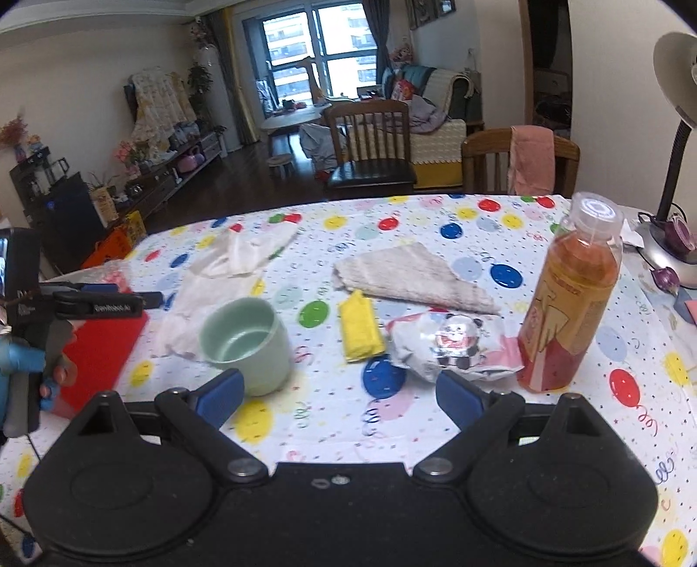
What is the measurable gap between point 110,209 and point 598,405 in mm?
2934

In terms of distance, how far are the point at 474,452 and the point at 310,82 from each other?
15.783 feet

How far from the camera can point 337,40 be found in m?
3.63

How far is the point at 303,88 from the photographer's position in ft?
13.54

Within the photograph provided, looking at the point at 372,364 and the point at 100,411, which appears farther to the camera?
the point at 372,364

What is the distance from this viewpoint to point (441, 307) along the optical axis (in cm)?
37.6

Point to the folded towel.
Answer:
(414,279)

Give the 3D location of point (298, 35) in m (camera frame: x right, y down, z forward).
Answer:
(-0.639, -3.817, 3.576)

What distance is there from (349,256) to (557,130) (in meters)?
3.07

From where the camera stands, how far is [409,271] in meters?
0.41

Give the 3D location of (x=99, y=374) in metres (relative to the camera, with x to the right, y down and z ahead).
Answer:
(-0.321, 0.100, 0.333)

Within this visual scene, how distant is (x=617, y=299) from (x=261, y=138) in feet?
16.44

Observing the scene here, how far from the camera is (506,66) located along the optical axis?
4.531ft

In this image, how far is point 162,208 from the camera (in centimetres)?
291.0

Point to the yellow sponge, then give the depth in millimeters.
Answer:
(359, 331), 343 millimeters

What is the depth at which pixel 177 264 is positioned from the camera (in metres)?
0.57

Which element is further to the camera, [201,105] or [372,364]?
[201,105]

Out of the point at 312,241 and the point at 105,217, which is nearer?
the point at 312,241

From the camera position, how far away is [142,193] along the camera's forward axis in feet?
8.20
